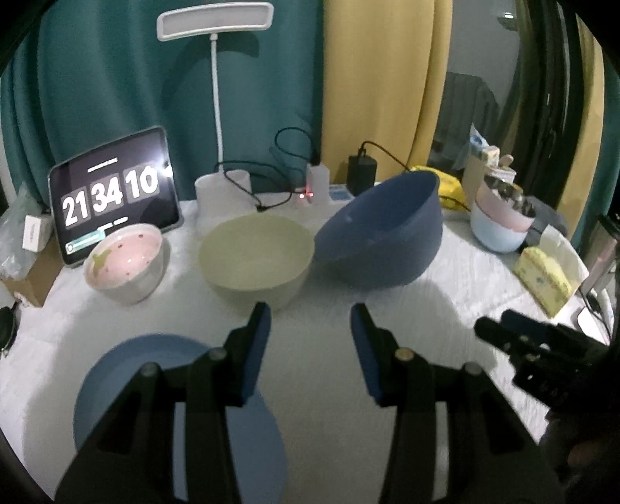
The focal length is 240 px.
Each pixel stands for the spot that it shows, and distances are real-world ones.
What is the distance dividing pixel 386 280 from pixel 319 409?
13.4 centimetres

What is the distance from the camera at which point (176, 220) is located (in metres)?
0.34

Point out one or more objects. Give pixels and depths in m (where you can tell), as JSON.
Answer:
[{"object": "round desk", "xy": [445, 310], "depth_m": 0.247}, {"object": "tablet clock", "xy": [114, 194], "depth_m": 0.281}, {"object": "white desk lamp", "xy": [214, 47]}, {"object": "flat blue plastic plate", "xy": [116, 384]}]

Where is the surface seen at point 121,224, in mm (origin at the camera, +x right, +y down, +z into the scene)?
(-300, -43, 294)

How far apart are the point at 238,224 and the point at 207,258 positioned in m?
0.06

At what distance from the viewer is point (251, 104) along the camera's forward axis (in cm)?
32.3

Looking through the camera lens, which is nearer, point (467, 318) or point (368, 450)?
point (368, 450)

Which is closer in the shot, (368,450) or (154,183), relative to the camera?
(368,450)

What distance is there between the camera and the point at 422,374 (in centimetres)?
6.4

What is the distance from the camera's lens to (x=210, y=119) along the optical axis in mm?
314

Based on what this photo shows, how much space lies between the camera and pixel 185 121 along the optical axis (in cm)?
32.3

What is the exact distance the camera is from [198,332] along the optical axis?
222 mm

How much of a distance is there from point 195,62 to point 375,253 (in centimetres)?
36.8

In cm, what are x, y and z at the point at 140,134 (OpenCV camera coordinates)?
(-27.9, -19.3, 28.7)

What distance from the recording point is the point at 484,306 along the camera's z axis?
0.798 ft

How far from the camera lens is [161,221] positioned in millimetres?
329

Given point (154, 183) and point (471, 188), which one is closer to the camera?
point (154, 183)

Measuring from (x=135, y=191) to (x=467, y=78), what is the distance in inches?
46.90
